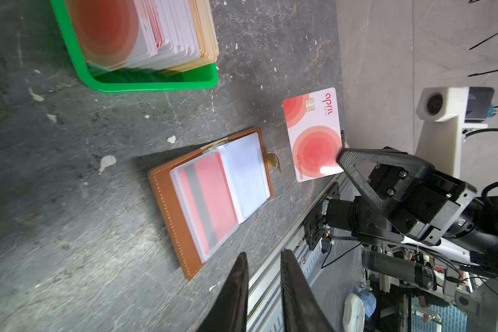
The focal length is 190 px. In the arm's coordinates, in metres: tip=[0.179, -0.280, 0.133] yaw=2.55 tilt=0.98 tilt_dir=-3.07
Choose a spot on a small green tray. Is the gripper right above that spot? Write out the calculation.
Small green tray: pixel (202, 79)
Spot straight below the gripper: (171, 226)
Error right in the picture ~ 0.014 m
Error up in the picture ~ 0.121 m
Picture right, in the arm's axes = (cos(yaw), sin(yaw)) = (cos(2.55), sin(2.55)) = (-0.830, 0.558)
Picture up, in the arm's axes = (-sin(yaw), cos(yaw)) = (-0.558, -0.830)
Move = error right * picture right + error up * picture up = 0.014 * (-0.830, 0.558) + 0.121 * (-0.558, -0.830) = (-0.079, -0.093) m
Target = tip + move = (0.179, -0.280) + (-0.079, -0.093) = (0.100, -0.373) m
Distance to move = sqrt((-0.079)**2 + (-0.093)**2) = 0.122 m
Lined up (within 0.02 m)? 0.122 >= 0.02, so no
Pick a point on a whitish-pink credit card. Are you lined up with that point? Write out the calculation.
Whitish-pink credit card: pixel (311, 110)
Spot straight below the gripper: (171, 226)
Error right in the picture ~ 0.098 m
Error up in the picture ~ 0.102 m
Picture right, in the arm's axes = (cos(yaw), sin(yaw)) = (cos(2.55), sin(2.55)) = (-0.830, 0.558)
Picture up, in the arm's axes = (-sin(yaw), cos(yaw)) = (-0.558, -0.830)
Move = error right * picture right + error up * picture up = 0.098 * (-0.830, 0.558) + 0.102 * (-0.558, -0.830) = (-0.138, -0.030) m
Target = tip + move = (0.179, -0.280) + (-0.138, -0.030) = (0.041, -0.310) m
Distance to move = sqrt((-0.138)**2 + (-0.030)**2) = 0.141 m
Lined up (within 0.02 m)? 0.141 >= 0.02, so no
